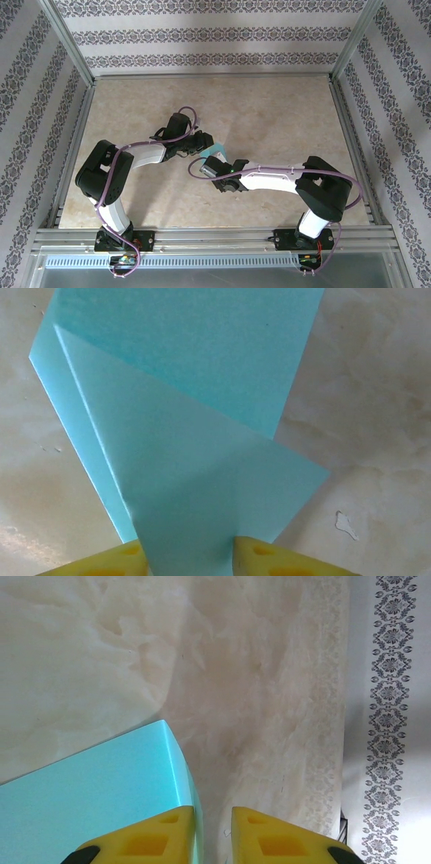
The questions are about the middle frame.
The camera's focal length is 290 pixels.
<question>The small white fleck located at x=347, y=525 sideways from the fingers: how far?</question>
<answer>right: 6.9 cm</answer>
<question>Determine if the end effector, advanced 1 cm along its pointing direction, would still be short of the small white fleck located at x=347, y=525. Reply YES or NO.</question>
<answer>YES</answer>
